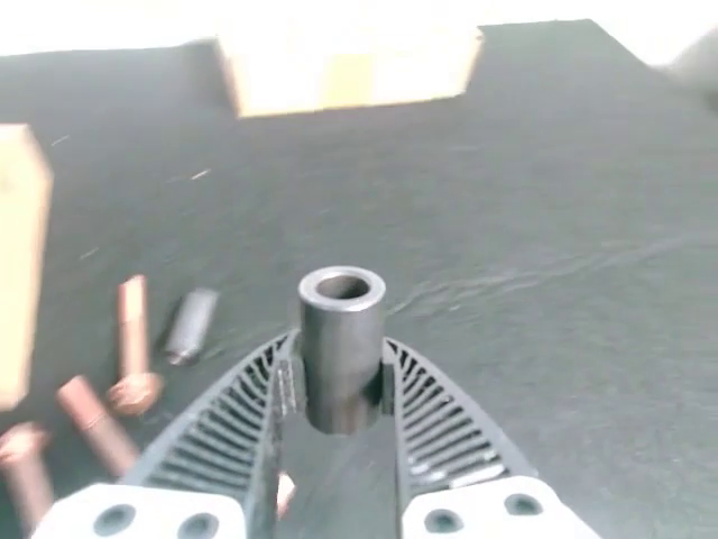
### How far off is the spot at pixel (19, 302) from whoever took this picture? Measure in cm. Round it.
Approx. 27 centimeters

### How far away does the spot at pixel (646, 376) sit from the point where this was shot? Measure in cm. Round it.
Approx. 30 centimeters

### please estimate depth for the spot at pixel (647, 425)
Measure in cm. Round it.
Approx. 28 centimeters

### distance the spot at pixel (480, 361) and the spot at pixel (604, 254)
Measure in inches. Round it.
Approx. 5 inches

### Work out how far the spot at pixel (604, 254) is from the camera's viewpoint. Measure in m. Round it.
Approx. 0.36 meters

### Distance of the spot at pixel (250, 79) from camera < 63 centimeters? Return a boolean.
True

